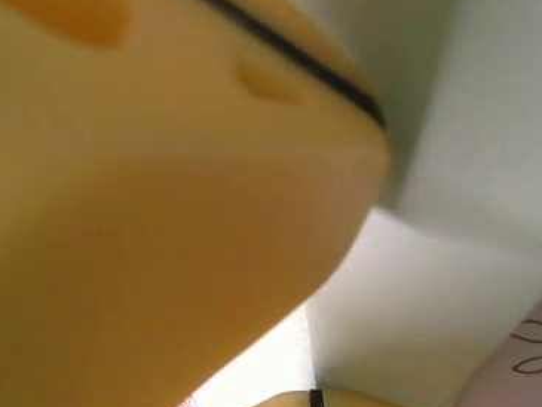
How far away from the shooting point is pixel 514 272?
0.218 feet

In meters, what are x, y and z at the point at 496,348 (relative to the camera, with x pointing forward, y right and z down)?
(0.071, 0.028, 0.018)

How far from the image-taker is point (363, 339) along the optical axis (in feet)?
0.276

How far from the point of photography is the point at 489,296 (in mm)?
70

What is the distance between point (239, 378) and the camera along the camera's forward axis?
10.6 centimetres

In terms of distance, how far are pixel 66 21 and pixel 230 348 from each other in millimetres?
27

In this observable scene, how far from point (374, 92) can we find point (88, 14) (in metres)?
0.042

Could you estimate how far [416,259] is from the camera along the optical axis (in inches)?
2.92

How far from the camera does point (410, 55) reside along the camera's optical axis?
66 mm

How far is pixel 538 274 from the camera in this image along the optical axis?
2.55 inches

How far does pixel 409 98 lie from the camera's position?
0.222ft

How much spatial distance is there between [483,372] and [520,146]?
0.030 m

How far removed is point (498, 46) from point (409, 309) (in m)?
0.036

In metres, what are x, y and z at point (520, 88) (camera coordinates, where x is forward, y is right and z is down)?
(0.060, 0.026, -0.012)

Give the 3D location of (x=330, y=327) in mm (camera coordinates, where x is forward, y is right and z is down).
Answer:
(87, 9, 19)

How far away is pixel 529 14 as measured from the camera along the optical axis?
5.7cm
